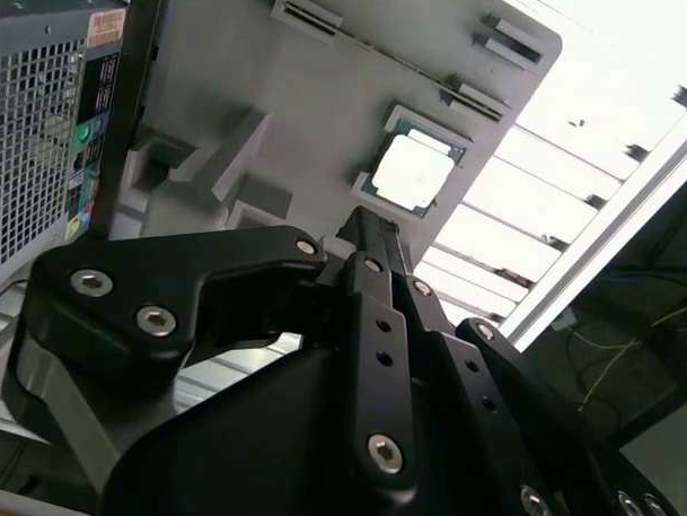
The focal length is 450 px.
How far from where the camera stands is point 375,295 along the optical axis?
0.358ft

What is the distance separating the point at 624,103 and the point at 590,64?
0.04 metres

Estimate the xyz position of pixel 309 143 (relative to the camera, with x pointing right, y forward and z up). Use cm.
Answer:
(-2.2, 29.6, 7.6)

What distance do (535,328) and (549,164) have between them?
146 mm

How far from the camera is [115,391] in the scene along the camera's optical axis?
68 millimetres

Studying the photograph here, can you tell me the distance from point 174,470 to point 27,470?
248.9cm

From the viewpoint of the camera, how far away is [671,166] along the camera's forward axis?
0.988 feet

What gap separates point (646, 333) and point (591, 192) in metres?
1.35

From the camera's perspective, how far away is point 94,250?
0.08 meters

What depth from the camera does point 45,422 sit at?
0.08 metres

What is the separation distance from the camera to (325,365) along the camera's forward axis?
0.09m

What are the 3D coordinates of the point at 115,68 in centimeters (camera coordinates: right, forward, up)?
(-13.6, 26.3, 11.4)

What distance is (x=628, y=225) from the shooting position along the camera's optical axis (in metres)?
0.33

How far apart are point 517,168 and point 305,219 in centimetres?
15.2

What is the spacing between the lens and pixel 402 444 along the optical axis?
6.6cm

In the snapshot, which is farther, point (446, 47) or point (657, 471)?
point (657, 471)

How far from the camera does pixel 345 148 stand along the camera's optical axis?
0.972ft

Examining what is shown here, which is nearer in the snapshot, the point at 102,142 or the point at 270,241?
the point at 270,241

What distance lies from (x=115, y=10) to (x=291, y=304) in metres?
0.22

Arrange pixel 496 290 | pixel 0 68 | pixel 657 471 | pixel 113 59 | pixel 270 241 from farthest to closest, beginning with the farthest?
pixel 657 471 → pixel 496 290 → pixel 113 59 → pixel 0 68 → pixel 270 241

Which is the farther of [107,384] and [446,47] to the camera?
[446,47]

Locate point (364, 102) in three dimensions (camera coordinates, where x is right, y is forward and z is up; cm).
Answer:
(1.3, 28.0, 9.8)

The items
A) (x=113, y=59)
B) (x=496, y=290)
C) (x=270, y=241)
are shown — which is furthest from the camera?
(x=496, y=290)
